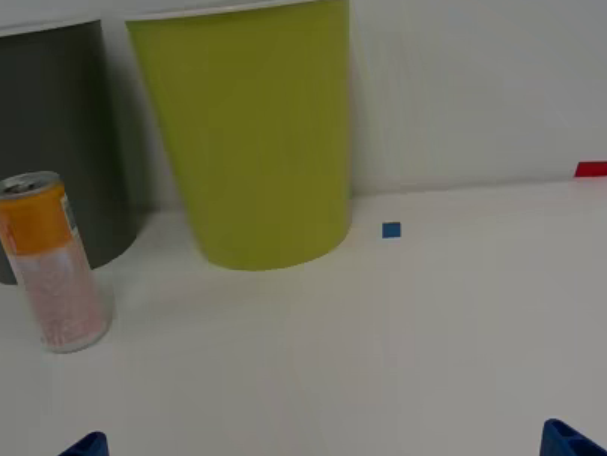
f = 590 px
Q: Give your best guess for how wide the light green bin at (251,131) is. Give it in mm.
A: 174
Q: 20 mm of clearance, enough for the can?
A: No.
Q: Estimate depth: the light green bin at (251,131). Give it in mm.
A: 480
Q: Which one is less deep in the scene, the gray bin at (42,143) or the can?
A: can
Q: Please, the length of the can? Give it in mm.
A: 140
